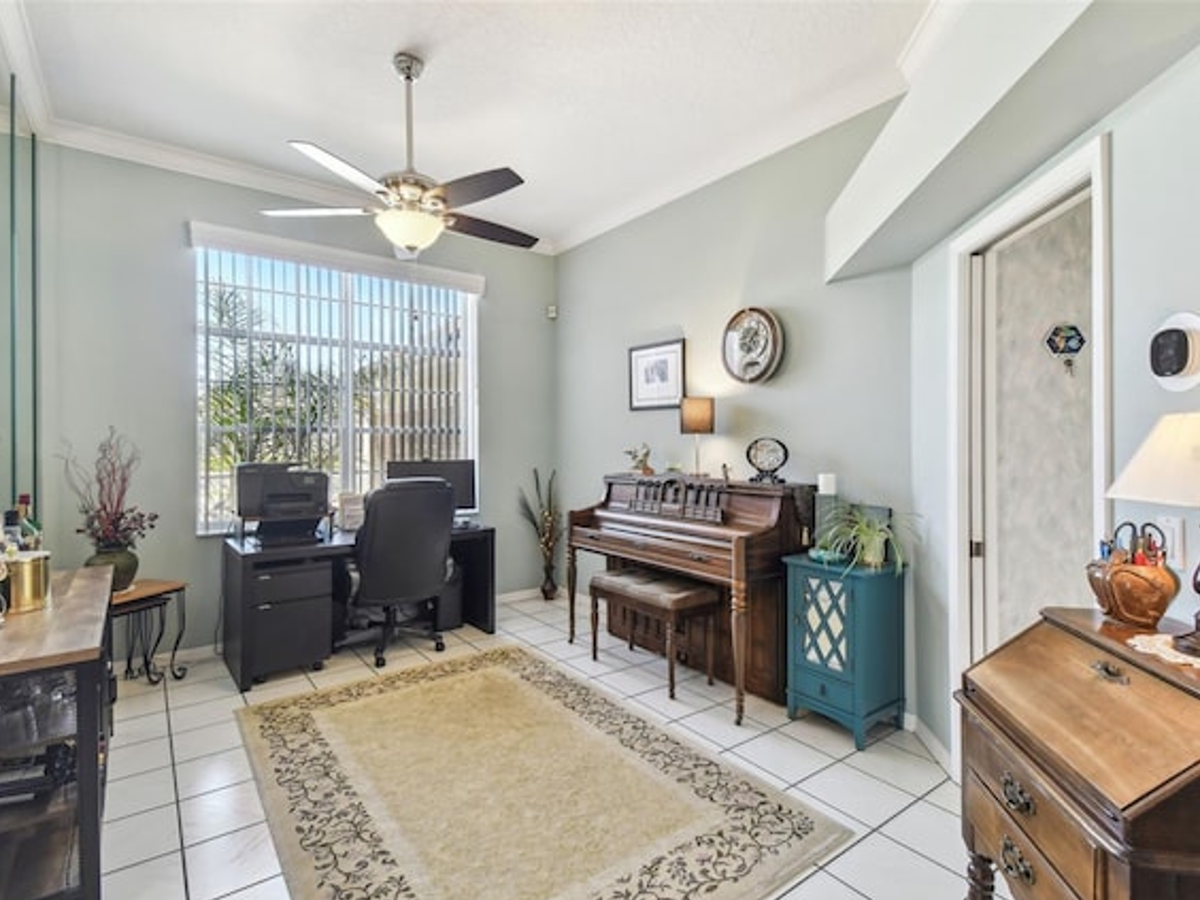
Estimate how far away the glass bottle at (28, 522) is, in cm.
231.1
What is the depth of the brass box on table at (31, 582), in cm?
201.2
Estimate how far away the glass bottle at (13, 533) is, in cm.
218.6
